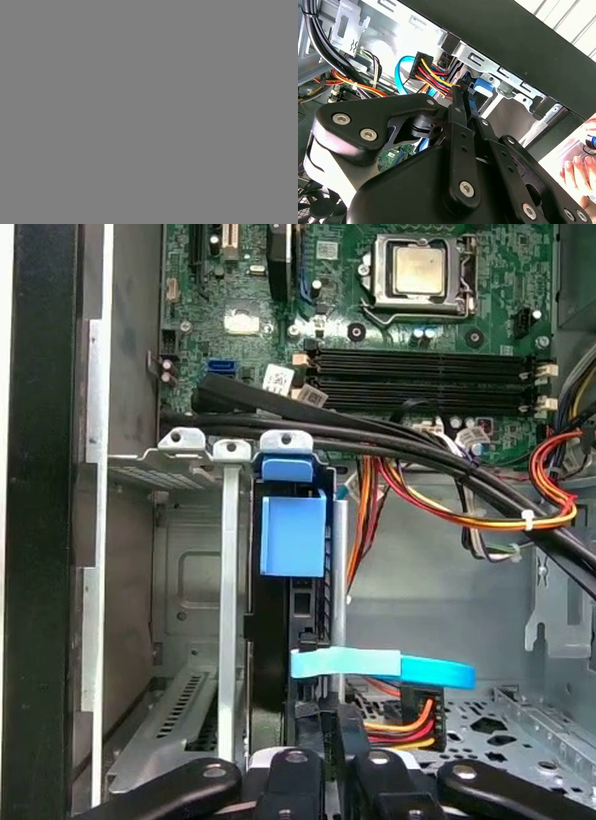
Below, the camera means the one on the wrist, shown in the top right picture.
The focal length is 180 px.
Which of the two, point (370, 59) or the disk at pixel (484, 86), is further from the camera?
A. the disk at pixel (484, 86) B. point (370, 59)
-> B.
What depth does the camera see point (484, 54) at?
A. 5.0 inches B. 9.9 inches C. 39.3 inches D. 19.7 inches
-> A.
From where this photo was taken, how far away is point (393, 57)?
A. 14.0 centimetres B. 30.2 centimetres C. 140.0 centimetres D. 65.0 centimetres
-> B.
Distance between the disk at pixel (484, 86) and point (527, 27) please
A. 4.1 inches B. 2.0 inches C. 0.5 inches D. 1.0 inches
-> B.
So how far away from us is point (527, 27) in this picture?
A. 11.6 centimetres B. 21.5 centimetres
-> A.
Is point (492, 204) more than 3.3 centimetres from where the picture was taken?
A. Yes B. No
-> A.
